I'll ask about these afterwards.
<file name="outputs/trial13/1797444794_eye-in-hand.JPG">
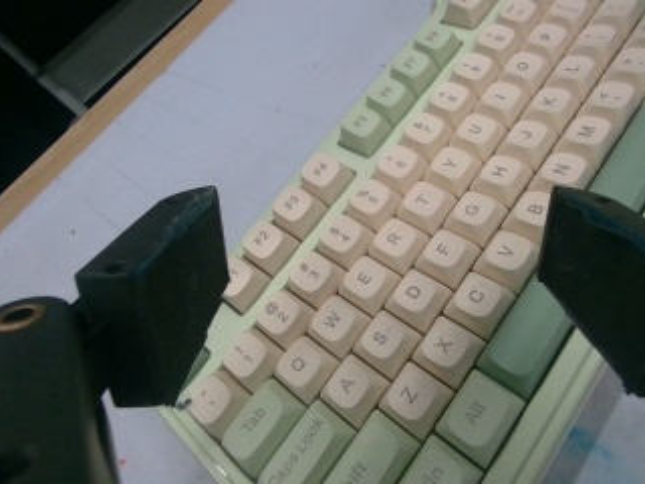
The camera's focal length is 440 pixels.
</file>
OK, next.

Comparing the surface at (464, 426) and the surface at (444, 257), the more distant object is the surface at (444, 257).
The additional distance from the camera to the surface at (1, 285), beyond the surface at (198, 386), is 6.0 inches.
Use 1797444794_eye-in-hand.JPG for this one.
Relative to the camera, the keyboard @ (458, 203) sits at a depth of 6.3 inches.
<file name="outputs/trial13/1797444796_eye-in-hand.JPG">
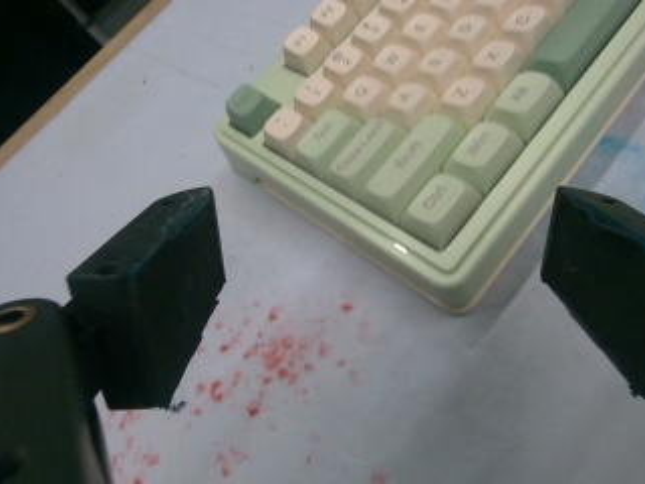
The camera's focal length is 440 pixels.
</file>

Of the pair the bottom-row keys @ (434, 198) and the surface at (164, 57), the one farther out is the surface at (164, 57).
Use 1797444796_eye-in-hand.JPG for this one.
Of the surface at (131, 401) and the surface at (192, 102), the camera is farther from the surface at (192, 102).
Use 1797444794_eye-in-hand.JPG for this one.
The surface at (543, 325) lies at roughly 5.0 inches from the camera.
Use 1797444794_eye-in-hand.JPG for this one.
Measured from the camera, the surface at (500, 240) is 5.7 inches away.
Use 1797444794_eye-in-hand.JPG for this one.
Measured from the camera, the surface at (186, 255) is 3.5 inches away.
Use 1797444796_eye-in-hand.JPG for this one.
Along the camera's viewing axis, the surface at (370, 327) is 6.1 inches out.
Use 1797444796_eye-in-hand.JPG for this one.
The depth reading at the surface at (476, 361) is 5.2 inches.
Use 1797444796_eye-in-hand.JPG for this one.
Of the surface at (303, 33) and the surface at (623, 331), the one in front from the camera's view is the surface at (623, 331).
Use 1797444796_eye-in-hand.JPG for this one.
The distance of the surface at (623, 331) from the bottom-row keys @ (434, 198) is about 2.8 inches.
